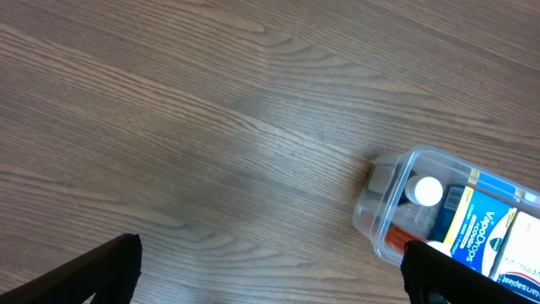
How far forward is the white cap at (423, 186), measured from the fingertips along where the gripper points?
159 millimetres

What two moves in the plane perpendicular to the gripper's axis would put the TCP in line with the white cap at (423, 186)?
152 millimetres to the right, then 77 millimetres down

